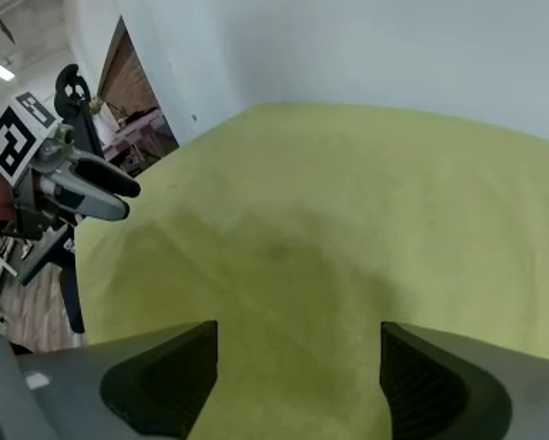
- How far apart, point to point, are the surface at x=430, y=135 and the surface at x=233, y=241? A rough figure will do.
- 324 millimeters
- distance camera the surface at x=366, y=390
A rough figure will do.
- 105 millimeters
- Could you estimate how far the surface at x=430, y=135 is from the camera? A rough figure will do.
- 268 millimeters
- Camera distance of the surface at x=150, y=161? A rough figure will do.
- 2962 millimeters
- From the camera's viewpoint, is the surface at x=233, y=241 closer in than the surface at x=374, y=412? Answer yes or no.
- no
